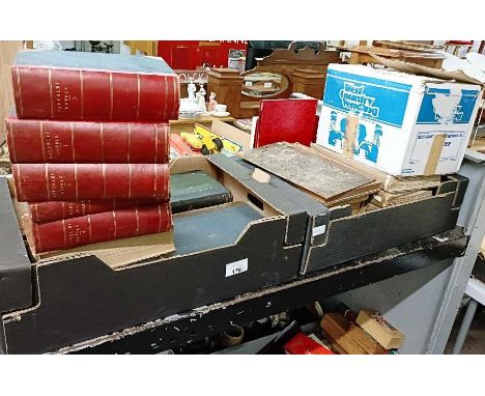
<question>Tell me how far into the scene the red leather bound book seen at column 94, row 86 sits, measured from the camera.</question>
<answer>1.11 m or so.</answer>
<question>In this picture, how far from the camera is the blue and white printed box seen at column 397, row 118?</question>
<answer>Its depth is about 1.47 m.</answer>
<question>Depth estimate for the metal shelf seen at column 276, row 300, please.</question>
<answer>1.36 m, roughly.</answer>
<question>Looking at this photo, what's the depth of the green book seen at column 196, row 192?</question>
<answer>1.46 m from the camera.</answer>
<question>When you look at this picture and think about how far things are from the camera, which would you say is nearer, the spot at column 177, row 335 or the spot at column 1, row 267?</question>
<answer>The spot at column 1, row 267, by the look of it.</answer>
